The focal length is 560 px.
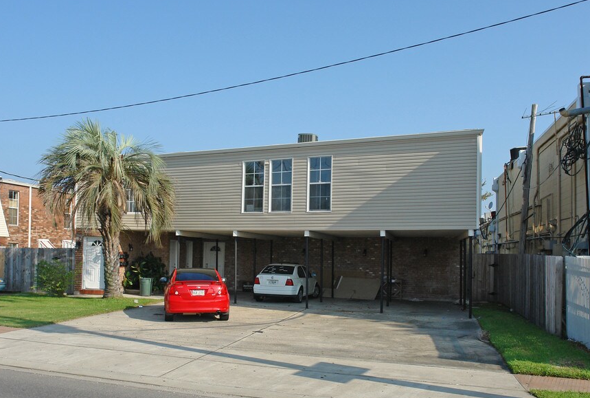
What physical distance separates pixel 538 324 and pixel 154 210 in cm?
1234

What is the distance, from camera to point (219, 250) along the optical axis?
25.5 m

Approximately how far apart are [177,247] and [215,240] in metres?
1.94

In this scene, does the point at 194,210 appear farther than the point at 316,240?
No

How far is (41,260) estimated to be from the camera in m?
21.3

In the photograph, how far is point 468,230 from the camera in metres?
16.9

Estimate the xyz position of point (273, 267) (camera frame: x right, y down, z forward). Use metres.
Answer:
(-0.78, 2.52, 20.45)

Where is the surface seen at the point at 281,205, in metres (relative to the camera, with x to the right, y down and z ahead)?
(-0.46, 0.22, 19.58)

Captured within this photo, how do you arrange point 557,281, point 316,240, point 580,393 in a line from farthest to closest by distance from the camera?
point 316,240 → point 557,281 → point 580,393

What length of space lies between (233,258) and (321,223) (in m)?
7.82

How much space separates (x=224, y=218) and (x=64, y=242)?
18.6 m

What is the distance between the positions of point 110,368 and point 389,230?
1070cm

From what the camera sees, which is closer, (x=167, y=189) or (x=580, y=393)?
(x=580, y=393)

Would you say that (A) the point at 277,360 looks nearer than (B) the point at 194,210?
Yes

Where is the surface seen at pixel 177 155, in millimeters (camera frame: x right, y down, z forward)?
(-4425, -1629, 21005)

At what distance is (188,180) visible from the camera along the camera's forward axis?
68.5 ft

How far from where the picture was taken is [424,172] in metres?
17.5

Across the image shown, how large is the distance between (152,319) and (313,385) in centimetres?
808

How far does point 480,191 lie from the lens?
666 inches

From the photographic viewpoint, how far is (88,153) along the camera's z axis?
18159 millimetres

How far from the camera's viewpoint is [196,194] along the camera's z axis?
67.9 feet

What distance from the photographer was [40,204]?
3446 centimetres

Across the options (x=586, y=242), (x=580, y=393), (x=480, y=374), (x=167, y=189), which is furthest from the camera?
(x=167, y=189)
